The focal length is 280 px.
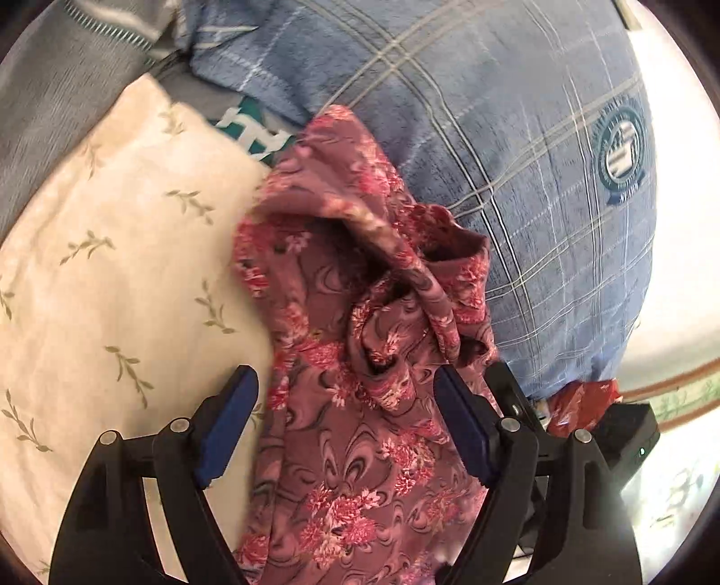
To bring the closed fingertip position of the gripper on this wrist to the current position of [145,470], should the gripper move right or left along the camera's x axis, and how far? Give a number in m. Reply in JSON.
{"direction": "left", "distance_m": 0.060}

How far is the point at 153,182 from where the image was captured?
92mm

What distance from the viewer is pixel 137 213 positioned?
84 millimetres

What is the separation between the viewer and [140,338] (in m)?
0.08

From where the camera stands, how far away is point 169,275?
9.4 cm

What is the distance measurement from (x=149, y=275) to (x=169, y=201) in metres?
0.04

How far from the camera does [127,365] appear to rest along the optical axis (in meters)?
0.07

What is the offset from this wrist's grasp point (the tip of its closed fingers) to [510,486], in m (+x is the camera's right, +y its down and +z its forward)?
(0.039, 0.011, -0.083)

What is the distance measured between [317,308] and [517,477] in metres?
0.12

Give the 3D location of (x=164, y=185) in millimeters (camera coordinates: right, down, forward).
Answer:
(-82, -49, 96)

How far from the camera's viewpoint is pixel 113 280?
0.07 meters

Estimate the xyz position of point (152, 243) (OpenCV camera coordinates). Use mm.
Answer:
(-79, -21, 89)

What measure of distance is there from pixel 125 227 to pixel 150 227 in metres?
0.01

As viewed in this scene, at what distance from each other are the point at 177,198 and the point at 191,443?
0.324 ft

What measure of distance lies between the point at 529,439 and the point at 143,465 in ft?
0.38

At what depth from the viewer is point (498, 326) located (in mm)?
390

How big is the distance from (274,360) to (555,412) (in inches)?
34.45

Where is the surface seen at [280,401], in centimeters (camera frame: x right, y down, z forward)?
(-3.4, 5.2, 12.7)

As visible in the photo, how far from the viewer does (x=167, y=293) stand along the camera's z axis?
92 millimetres

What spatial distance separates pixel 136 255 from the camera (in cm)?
8.3
